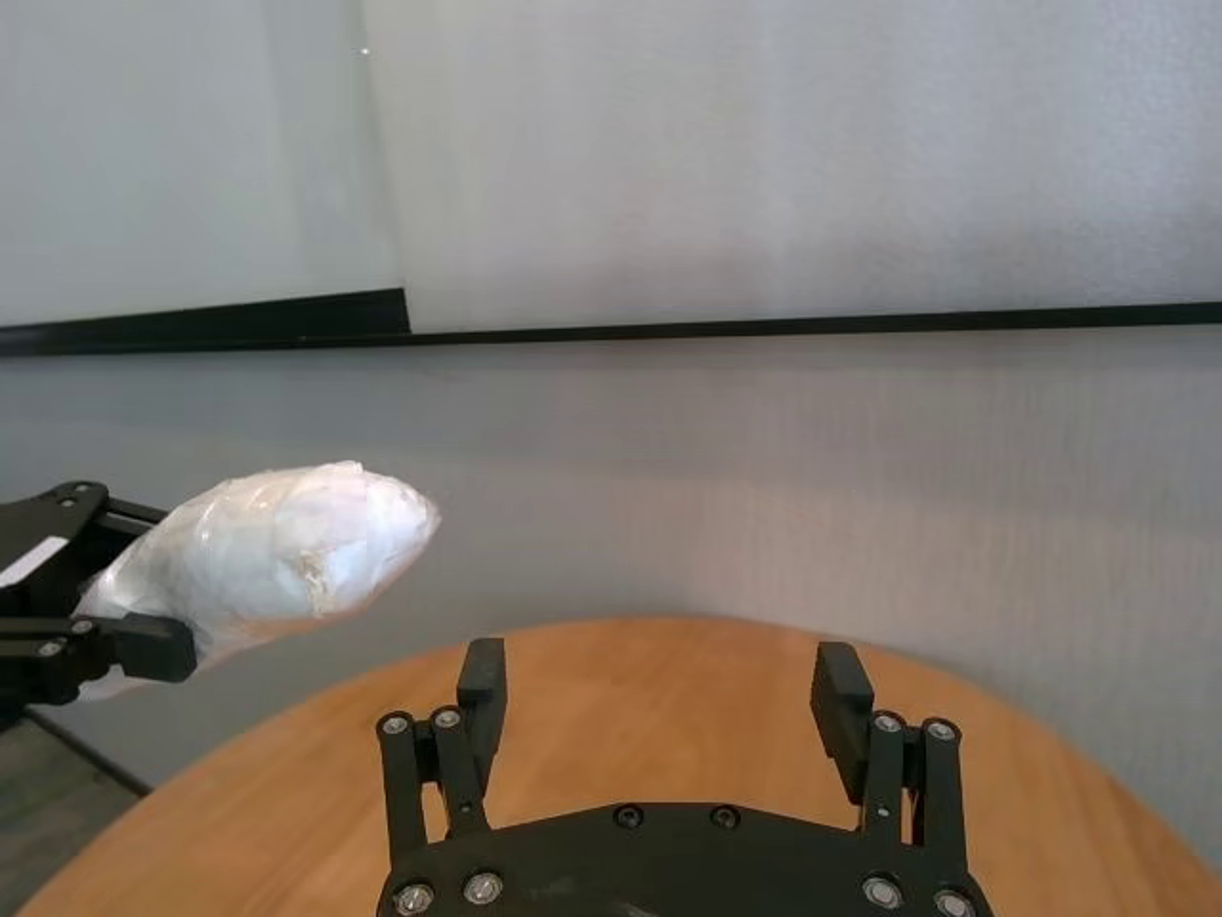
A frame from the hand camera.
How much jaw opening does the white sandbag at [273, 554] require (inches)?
Approximately 1.7 in
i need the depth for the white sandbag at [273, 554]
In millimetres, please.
Approximately 184 mm
